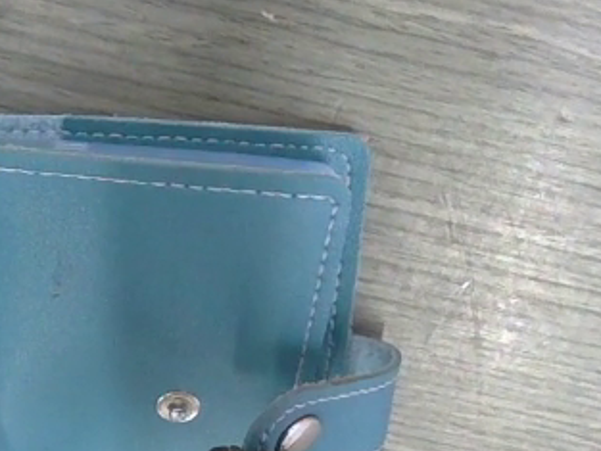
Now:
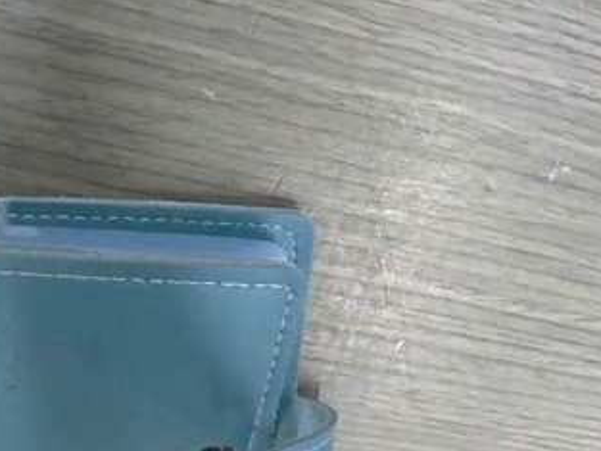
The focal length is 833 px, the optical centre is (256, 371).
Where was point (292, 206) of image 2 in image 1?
[350, 132]
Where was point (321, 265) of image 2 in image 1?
[383, 198]
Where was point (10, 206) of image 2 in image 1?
[64, 123]
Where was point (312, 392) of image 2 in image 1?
[371, 332]
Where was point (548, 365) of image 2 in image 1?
out of view
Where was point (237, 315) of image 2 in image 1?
[283, 232]
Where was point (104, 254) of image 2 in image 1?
[152, 166]
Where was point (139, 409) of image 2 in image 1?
[185, 329]
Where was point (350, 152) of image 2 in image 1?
[413, 77]
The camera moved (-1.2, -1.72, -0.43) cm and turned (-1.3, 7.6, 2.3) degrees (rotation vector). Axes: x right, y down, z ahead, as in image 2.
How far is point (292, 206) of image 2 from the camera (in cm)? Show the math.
Same point in image 1: (350, 132)
Lens distortion: small
With the camera's turn undone = (350, 132) rotated by (1.3, -7.6, -2.3) degrees = (229, 111)
Disparity in y = 111 − 206 = -95 px
Pixels from centre = 111 − 371 = -260 px
Depth = (focal length × move down − pixels from centre × move ahead) ÷ disparity = (833 × (-1.72) − (-260) × (-0.43)) ÷ (-95) = (-1432.76 − 111.8) ÷ (-95) = -1544.56 ÷ (-95) = 16.3 cm
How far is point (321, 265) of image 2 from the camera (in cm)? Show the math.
Same point in image 1: (383, 198)
Lens distortion: small
With the camera's turn undone = (383, 198) rotated by (1.3, -7.6, -2.3) degrees = (265, 177)
Disparity in y = 177 − 265 = -88 px
Pixels from centre = 177 − 371 = -194 px
Depth = (focal length × move down − pixels from centre × move ahead) ÷ disparity = (833 × (-1.72) − (-194) × (-0.43)) ÷ (-88) = (-1432.76 − 83.42) ÷ (-88) = -1516.18 ÷ (-88) = 17.2 cm
